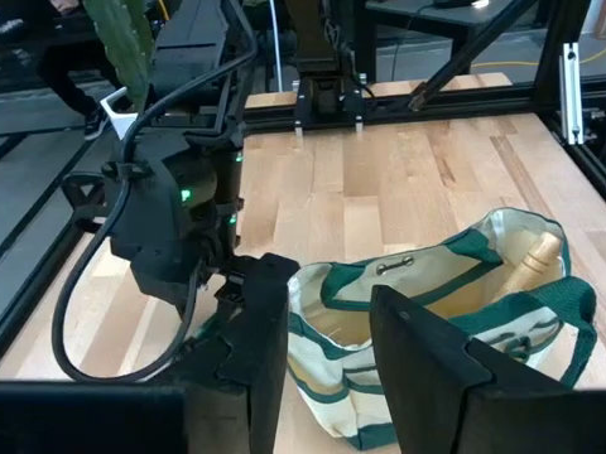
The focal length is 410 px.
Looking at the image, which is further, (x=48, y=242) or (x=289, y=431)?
(x=48, y=242)

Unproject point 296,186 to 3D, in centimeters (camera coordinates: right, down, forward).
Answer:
(-1.1, -6.4, 63.9)

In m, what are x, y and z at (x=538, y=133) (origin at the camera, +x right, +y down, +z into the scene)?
(0.384, -0.154, 0.677)

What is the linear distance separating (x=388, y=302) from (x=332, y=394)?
21.6cm

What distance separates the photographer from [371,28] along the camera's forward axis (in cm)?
123.1

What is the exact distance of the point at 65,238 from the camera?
1.886 feet

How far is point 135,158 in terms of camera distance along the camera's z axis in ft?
0.882

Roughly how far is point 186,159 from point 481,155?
0.516 m

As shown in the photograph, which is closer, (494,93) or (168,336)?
(168,336)

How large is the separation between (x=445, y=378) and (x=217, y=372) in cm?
3.6

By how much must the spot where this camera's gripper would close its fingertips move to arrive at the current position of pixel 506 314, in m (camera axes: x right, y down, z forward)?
(0.125, 0.036, 0.156)

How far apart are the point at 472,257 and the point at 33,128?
3654 mm

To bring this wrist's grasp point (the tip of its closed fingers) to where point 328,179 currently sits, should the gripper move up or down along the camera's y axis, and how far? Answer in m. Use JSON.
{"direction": "up", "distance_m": 0.094}

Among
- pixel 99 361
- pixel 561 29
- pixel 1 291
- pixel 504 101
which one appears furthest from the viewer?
pixel 1 291

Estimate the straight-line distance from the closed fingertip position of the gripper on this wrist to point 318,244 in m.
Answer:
0.428

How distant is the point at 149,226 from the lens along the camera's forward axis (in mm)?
284

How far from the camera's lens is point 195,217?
0.292m

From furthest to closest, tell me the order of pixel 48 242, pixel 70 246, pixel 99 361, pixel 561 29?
pixel 48 242 → pixel 561 29 → pixel 70 246 → pixel 99 361

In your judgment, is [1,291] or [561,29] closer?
[561,29]

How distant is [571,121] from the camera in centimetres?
63.7

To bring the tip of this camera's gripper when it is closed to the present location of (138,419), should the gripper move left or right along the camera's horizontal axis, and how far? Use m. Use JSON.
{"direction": "left", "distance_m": 0.021}

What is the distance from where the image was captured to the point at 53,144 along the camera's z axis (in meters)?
2.862

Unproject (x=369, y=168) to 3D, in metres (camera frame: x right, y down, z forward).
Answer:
(0.104, -0.093, 0.652)

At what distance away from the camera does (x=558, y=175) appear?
59.1 centimetres

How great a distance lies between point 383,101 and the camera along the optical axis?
0.773 m

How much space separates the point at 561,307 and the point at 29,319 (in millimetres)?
553

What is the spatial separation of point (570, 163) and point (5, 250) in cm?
237.7
